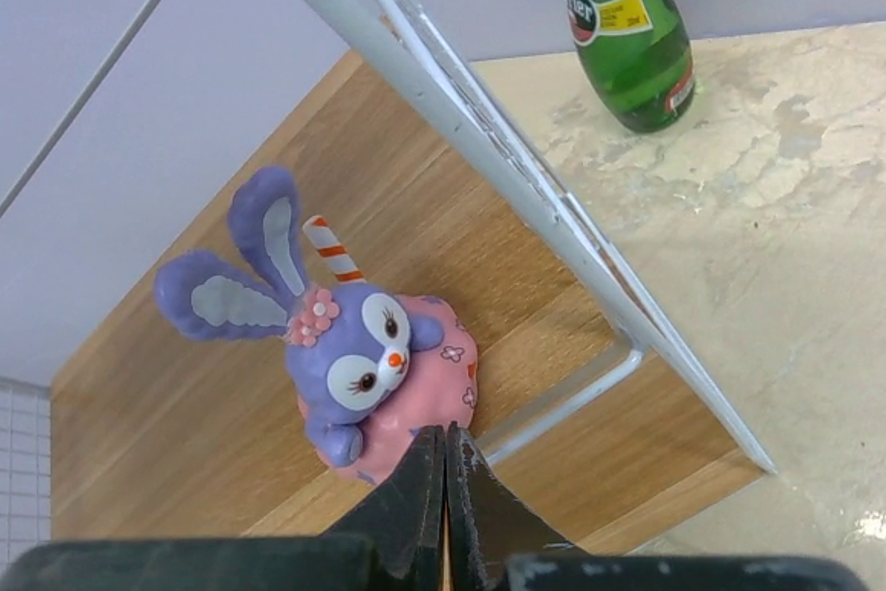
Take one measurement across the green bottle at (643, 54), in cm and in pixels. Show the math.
Physical size ≈ 7.2 cm
Edge pixels: (582, 64), (690, 48)
Apparent size = √((690 − 582)² + (64 − 48)²) = 109 px
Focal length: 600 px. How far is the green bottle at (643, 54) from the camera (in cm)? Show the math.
Distance from the camera = focal length × physical size / apparent size = 600 × 7.2 / 109 = 39.6 cm
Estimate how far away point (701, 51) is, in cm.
44.9
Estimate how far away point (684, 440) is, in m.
0.370
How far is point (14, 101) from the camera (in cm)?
23.8
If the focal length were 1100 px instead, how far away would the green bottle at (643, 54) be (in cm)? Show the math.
Distance from the camera = focal length × physical size / apparent size = 1100 × 7.2 / 109 = 72.7 cm
